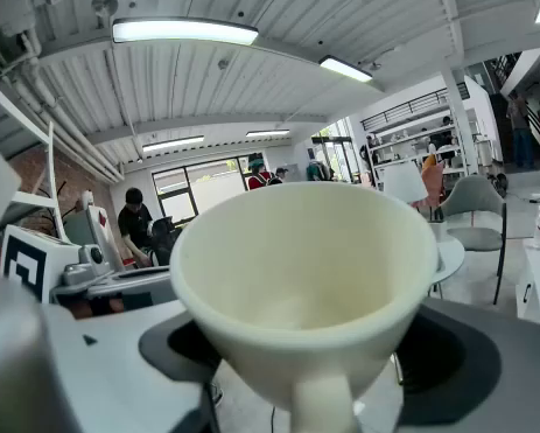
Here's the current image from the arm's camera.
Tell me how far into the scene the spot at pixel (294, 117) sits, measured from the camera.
3971 millimeters
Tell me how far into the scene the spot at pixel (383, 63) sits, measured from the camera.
2083 millimeters
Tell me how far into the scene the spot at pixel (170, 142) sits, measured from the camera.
3100 millimeters
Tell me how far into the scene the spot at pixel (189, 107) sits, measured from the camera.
2729 millimeters
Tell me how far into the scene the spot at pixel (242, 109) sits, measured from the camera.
3250 millimeters
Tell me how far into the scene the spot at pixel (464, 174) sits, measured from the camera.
1914 millimeters
